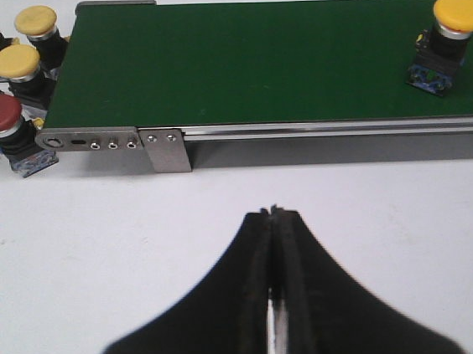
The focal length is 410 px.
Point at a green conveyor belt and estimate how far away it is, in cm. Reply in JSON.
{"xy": [187, 64], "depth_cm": 36.7}
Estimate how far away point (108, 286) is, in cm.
33.0
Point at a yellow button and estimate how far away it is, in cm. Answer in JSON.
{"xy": [463, 12], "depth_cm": 30.7}
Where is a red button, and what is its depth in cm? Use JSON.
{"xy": [10, 106], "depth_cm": 33.1}
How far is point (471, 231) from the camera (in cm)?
35.7
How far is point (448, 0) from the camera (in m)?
0.32
